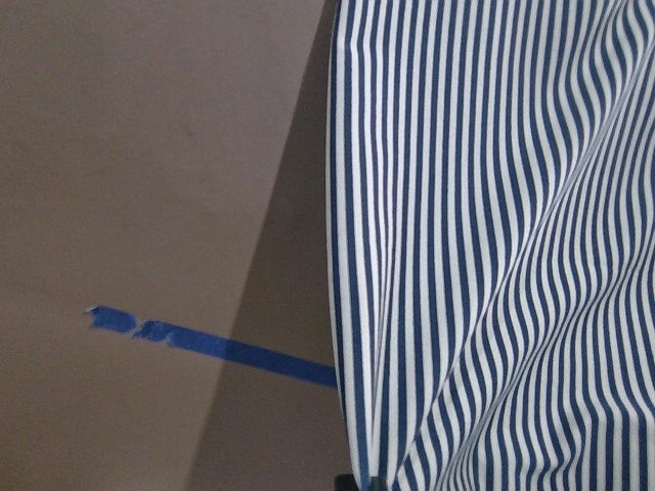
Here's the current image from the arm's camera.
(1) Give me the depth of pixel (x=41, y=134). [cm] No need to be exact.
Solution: Its depth is about 20 centimeters.
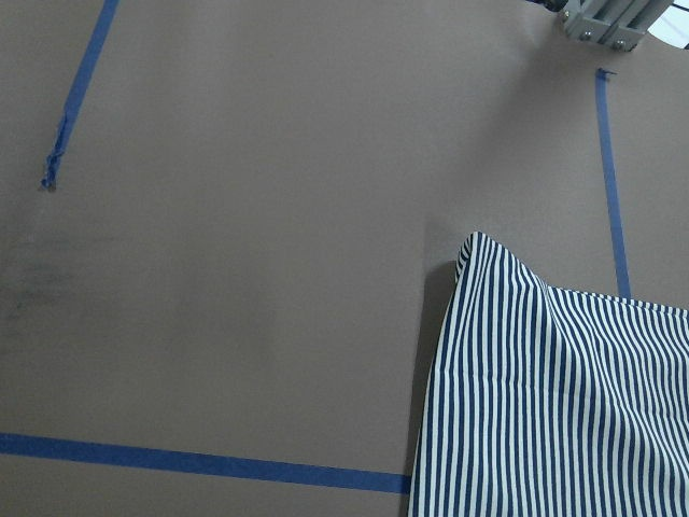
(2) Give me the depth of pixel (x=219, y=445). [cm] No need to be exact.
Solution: Its depth is about 27 centimeters.
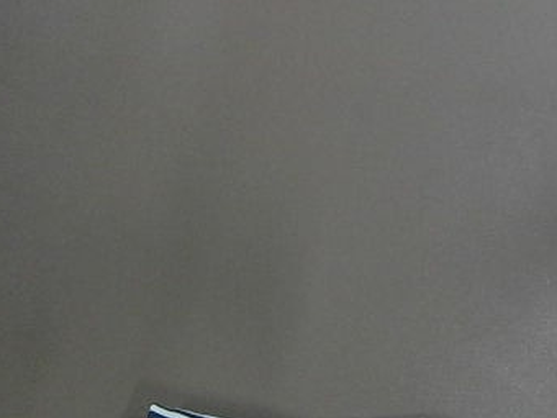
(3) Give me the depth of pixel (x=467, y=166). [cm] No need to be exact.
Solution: Its depth is about 34 centimeters.
